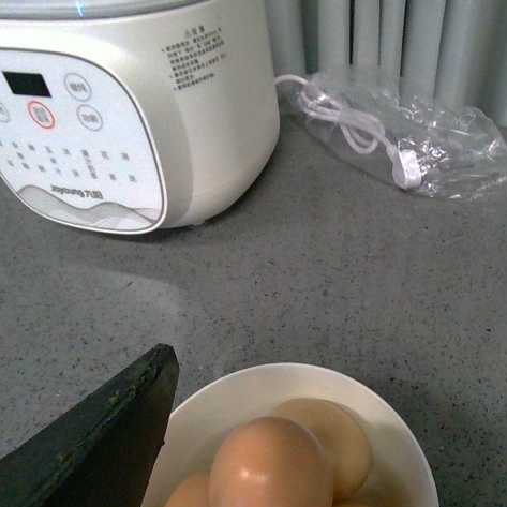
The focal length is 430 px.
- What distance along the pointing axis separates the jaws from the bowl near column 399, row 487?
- 1.1 in
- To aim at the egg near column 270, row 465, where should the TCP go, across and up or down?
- 0.8 in to the left, 1.9 in down
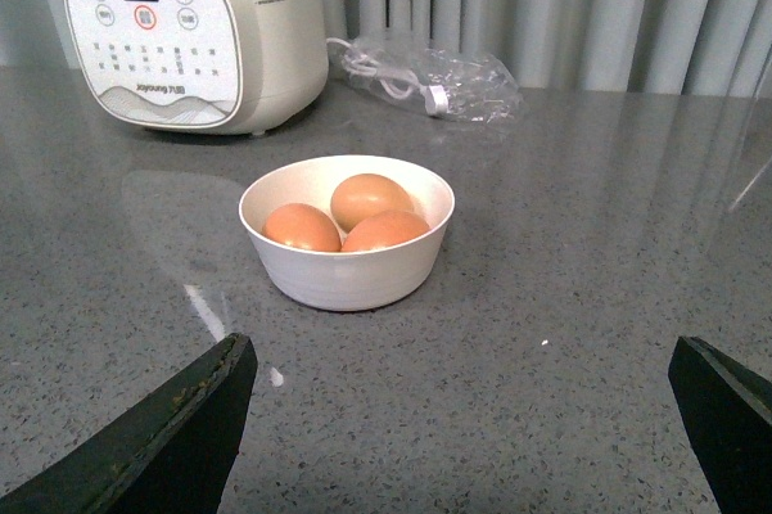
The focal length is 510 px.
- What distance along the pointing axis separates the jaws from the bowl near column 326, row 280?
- 5.1 in
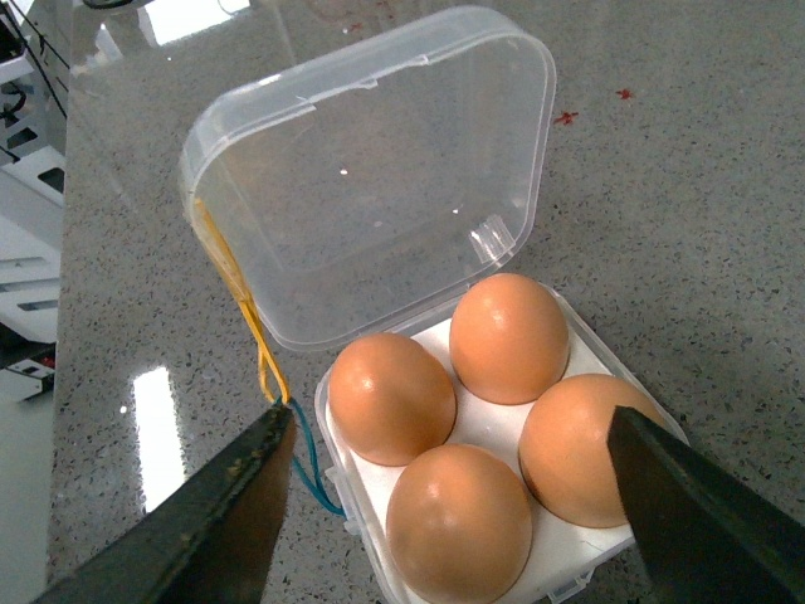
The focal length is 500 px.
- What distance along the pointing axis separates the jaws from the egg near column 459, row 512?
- 0.5 in
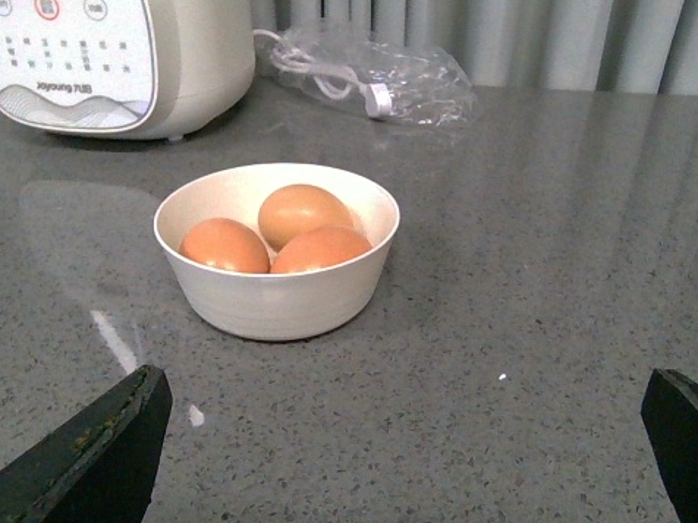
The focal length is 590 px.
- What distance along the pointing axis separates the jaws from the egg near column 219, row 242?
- 6.2 in
